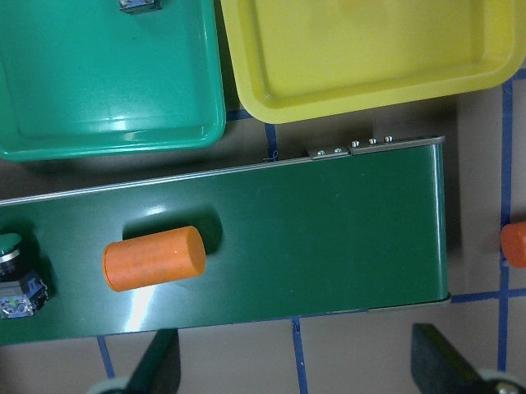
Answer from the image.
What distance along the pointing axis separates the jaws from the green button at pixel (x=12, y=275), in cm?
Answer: Close to 18.9cm.
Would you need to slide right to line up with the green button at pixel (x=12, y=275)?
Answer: nope
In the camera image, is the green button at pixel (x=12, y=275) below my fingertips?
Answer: Nope.
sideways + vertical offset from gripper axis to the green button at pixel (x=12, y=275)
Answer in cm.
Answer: It's 24.6cm to the left and 3.6cm down in the gripper's frame.
